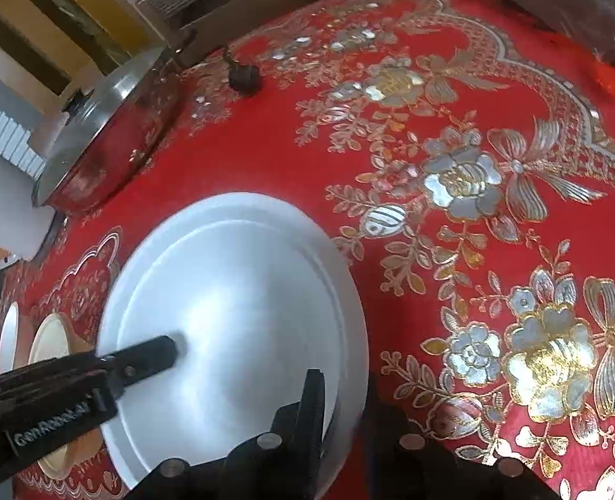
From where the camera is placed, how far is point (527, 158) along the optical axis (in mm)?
157

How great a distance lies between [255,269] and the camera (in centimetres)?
16.4

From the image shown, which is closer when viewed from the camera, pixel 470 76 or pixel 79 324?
pixel 470 76

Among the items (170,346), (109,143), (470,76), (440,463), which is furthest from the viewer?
(109,143)

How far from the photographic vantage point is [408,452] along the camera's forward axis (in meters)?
0.064

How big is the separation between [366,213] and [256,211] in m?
0.069

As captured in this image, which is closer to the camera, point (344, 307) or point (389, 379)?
point (344, 307)

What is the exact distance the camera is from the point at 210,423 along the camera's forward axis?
0.489 ft

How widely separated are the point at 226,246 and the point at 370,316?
3.25 inches

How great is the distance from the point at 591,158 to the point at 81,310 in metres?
0.468

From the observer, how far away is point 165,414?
145 mm

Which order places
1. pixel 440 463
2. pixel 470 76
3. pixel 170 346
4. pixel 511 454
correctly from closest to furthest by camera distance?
pixel 440 463 < pixel 511 454 < pixel 170 346 < pixel 470 76

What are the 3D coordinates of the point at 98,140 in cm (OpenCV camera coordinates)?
(-21.1, -11.7, 26.2)

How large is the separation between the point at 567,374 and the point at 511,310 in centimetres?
4.3

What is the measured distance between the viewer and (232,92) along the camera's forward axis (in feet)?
1.069

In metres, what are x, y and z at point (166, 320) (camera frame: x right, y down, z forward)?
(-0.081, 0.037, 0.169)

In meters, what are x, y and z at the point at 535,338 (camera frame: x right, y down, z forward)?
(0.106, 0.038, 0.118)

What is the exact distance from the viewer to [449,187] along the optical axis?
0.171m

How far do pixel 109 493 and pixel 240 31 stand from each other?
60.0 cm

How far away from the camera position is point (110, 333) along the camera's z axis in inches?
6.11

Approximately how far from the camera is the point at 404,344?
14.5 cm

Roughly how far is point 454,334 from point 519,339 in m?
0.033

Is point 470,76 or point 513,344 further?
point 470,76
